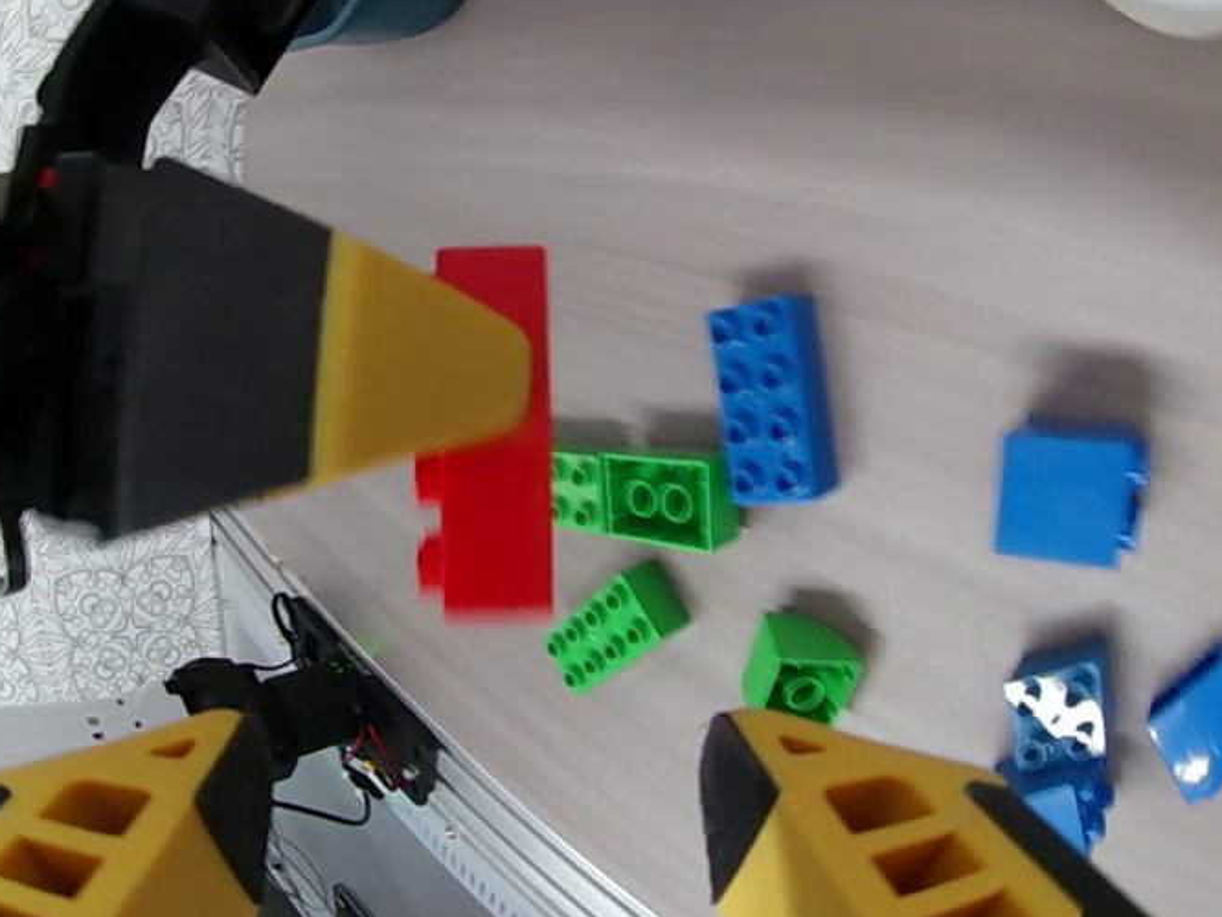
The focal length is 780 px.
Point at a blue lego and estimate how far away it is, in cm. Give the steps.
Location: (767, 342)
Edges: (759, 302), (787, 503)
Span in pixels = √((787 - 759)² + (503 - 302)²) = 203 px
Physical span ≈ 6.2 cm
Depth = focal length × physical span / span in pixels = 780 × 6.2 / 203 = 23.8 cm
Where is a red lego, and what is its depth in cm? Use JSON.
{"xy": [486, 559], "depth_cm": 12.9}
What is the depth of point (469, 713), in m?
0.418
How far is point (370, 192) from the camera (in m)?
0.438
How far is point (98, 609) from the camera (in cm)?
70.7
